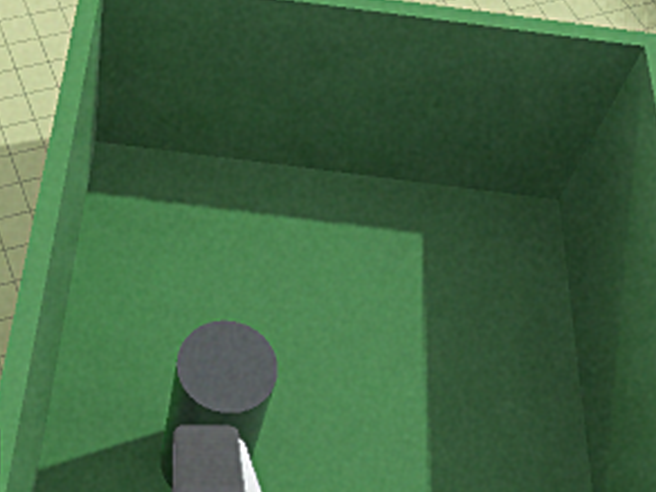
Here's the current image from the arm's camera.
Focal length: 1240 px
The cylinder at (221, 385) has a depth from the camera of 10.6 inches.
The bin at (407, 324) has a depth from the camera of 13.7 inches.
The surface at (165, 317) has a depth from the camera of 13.2 inches.
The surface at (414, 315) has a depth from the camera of 13.8 inches.
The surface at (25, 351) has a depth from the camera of 9.7 inches.
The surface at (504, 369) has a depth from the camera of 13.6 inches.
